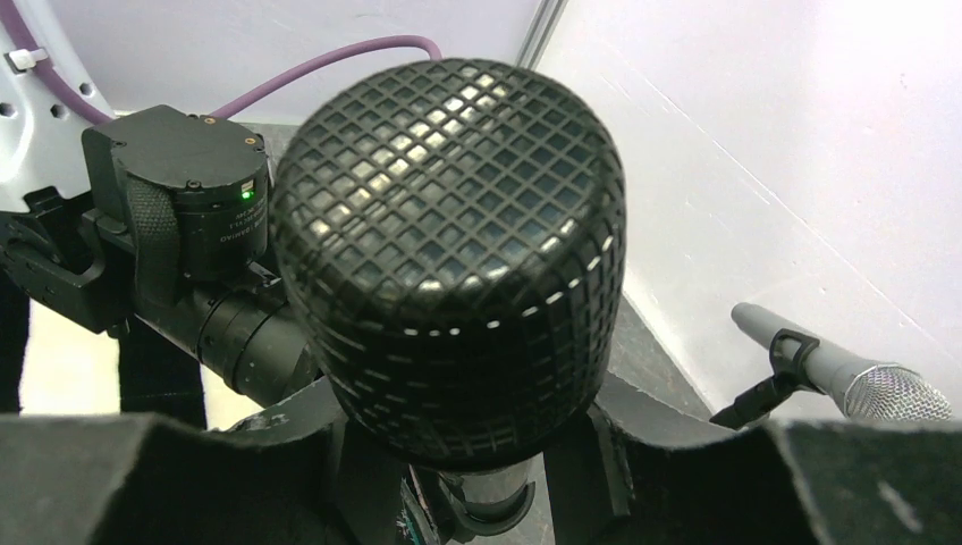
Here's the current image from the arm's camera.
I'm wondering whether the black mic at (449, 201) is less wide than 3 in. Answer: Yep.
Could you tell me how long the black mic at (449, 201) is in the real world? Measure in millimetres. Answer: 64 mm.
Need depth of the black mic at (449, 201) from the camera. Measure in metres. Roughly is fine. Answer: 0.06 m.
